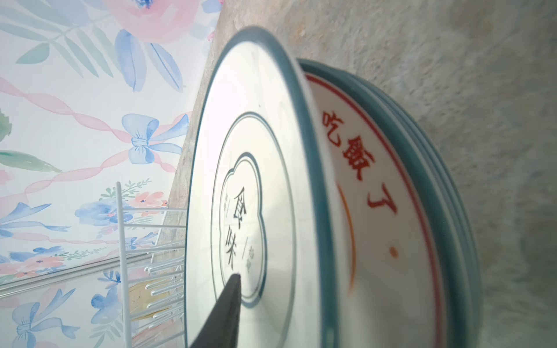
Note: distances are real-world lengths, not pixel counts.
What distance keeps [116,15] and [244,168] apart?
0.936ft

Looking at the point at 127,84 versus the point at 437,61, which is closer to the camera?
the point at 437,61

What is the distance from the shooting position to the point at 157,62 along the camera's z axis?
30.6cm

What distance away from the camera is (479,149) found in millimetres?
75

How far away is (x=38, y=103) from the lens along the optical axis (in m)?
0.293

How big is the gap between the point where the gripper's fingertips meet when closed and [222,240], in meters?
0.060

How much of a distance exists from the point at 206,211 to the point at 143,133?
0.317 metres

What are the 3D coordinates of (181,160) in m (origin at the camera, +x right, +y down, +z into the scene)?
(-0.184, -0.028, 0.440)

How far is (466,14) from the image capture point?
0.253ft

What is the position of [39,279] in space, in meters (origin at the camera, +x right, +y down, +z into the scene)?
(-0.813, 0.358, 0.703)

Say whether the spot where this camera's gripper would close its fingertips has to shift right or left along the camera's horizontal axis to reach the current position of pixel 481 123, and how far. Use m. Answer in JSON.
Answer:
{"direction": "right", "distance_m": 0.085}

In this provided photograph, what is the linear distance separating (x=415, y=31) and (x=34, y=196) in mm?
673

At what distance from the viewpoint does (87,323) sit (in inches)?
28.12

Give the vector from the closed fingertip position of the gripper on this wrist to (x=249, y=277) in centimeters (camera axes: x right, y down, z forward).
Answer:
(-0.7, 0.3, 1.4)

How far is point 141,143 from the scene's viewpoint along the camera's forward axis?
42.0cm

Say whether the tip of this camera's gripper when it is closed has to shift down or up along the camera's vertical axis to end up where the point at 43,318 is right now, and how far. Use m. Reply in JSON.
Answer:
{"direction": "down", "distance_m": 0.419}

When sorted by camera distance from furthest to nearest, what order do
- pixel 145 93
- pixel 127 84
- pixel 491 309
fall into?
pixel 145 93 → pixel 127 84 → pixel 491 309

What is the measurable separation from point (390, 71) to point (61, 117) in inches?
17.99

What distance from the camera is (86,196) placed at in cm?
48.5

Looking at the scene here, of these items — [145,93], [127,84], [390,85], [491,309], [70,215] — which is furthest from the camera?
[70,215]

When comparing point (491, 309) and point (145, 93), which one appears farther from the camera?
point (145, 93)

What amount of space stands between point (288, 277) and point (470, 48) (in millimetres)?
112

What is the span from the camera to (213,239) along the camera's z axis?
15.9 cm

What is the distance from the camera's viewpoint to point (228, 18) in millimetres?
232

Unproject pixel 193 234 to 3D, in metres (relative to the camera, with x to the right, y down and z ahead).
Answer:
(-0.068, 0.055, 0.189)

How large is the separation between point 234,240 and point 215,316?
63mm
